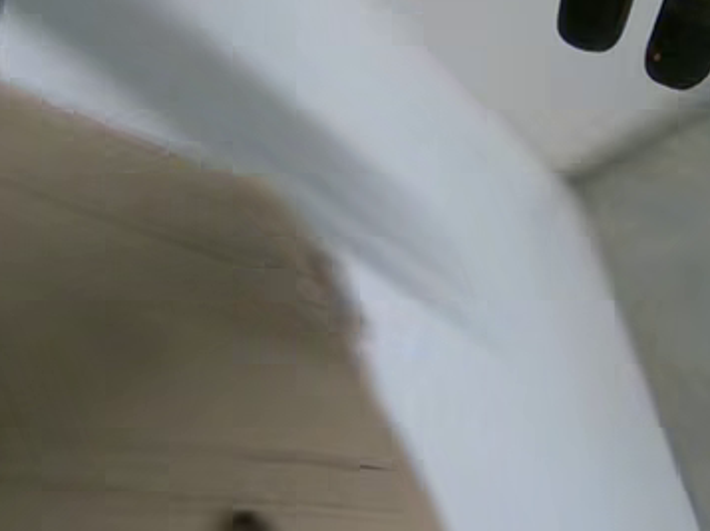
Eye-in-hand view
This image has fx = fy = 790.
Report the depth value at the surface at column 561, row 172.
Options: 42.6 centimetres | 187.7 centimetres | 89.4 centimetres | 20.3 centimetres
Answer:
89.4 centimetres
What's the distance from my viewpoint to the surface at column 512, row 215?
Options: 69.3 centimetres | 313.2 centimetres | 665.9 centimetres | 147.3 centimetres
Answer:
69.3 centimetres
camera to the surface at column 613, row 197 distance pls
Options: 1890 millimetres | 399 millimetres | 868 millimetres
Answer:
868 millimetres
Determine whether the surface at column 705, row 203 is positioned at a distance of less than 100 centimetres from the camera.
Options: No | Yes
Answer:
Yes
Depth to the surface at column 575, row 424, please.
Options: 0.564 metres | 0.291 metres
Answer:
0.564 metres
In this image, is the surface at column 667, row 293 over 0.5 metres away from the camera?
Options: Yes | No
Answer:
Yes
